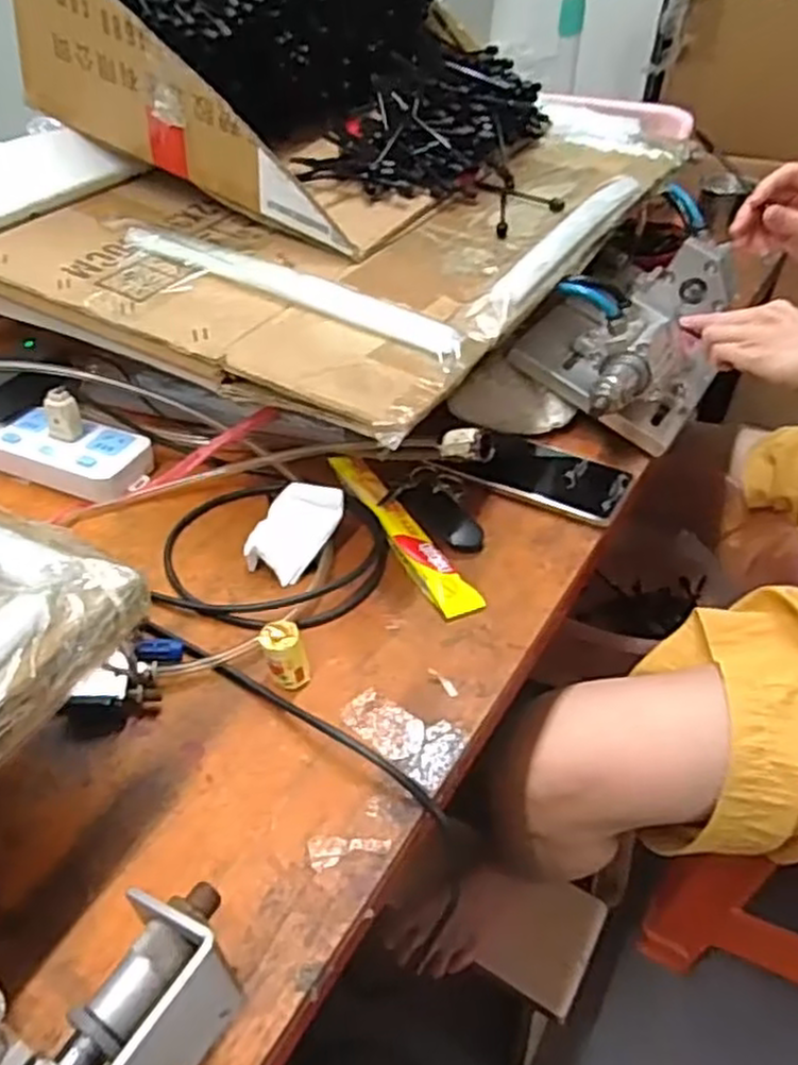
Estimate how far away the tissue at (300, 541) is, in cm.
59.1
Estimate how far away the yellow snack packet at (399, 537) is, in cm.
61.3
